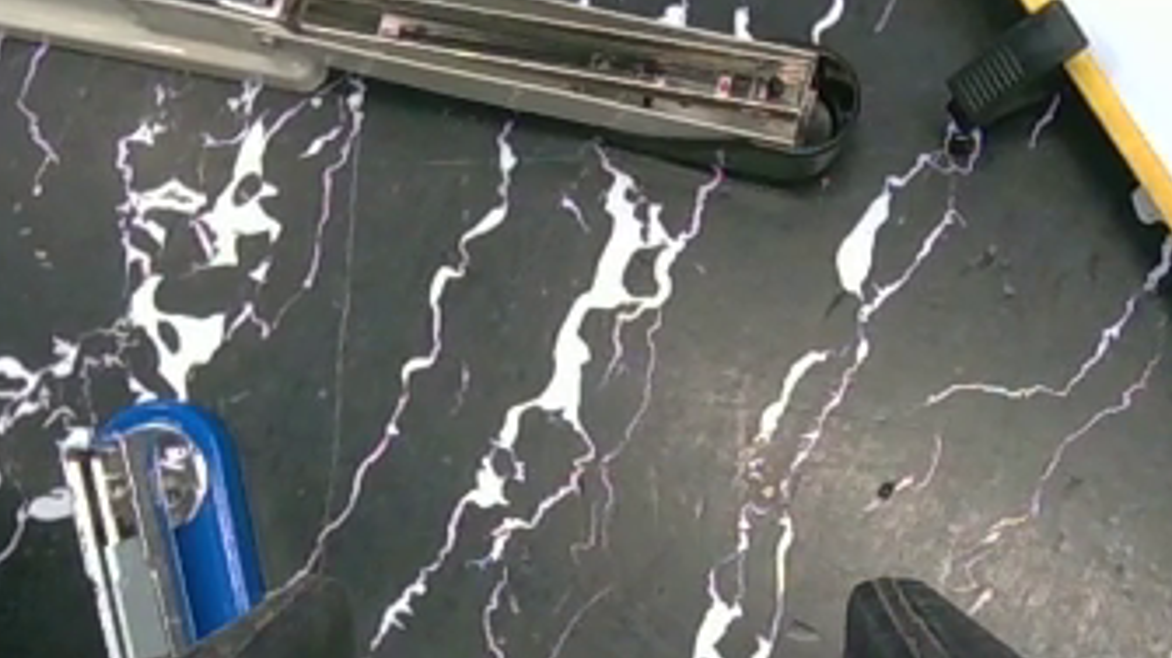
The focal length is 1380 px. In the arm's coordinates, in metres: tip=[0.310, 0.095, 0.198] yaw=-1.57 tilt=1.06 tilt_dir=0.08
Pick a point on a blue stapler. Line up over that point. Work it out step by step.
Blue stapler: pixel (162, 519)
Where the gripper would land: (721, 653)
Gap right in the picture ≈ -0.131 m
Gap up in the picture ≈ 0.031 m
Picture right, in the arm's axes = (cos(yaw), sin(yaw)) = (cos(-1.57), sin(-1.57)) = (0.001, -1.000)
Picture up, in the arm's axes = (-sin(yaw), cos(yaw)) = (1.000, 0.001)
Move = gap right × picture right + gap up × picture up = -0.131 × (0.001, -1.000) + 0.031 × (1.000, 0.001) = (0.031, 0.131) m
Goal = tip + move = (0.310, 0.095) + (0.031, 0.131) = (0.341, 0.226) m
Length of the move = √(0.031² + 0.131²) = 0.135 m
Lined up before moving (within 0.02 m)? 0.135 ≥ 0.02, so no
